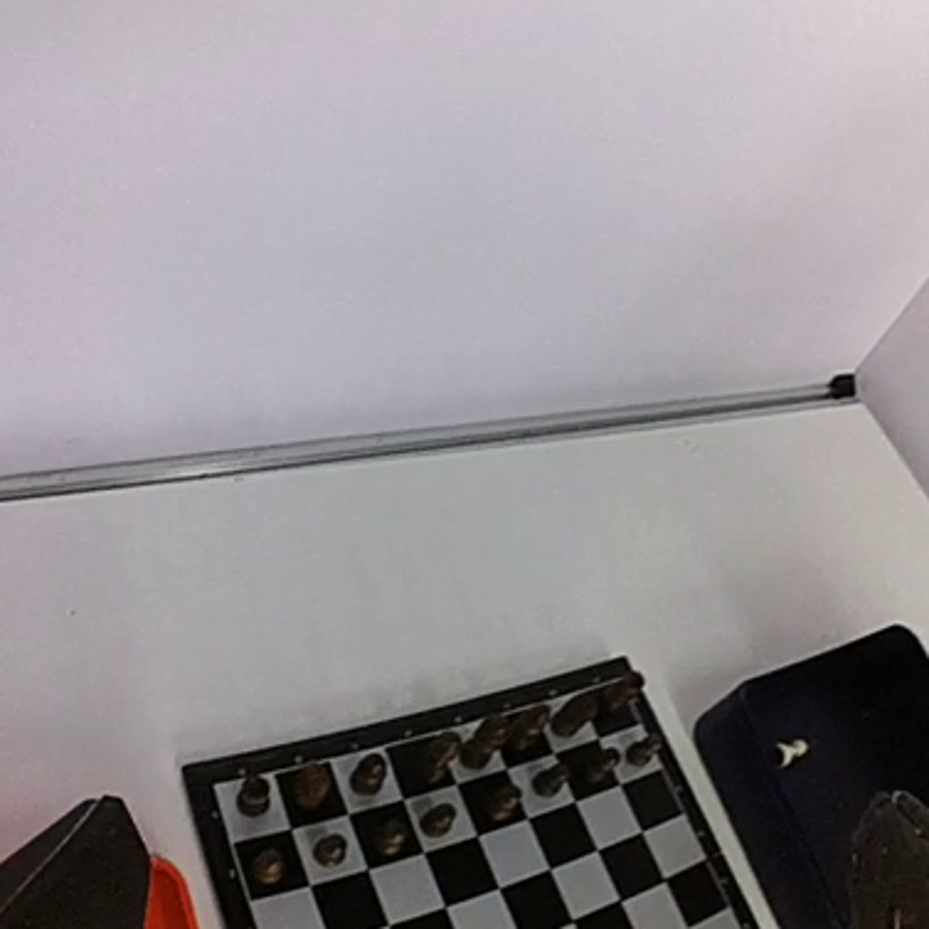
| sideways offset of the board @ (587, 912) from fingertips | 4.9cm right |
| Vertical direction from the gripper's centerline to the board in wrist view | down |
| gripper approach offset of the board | 19.1cm |
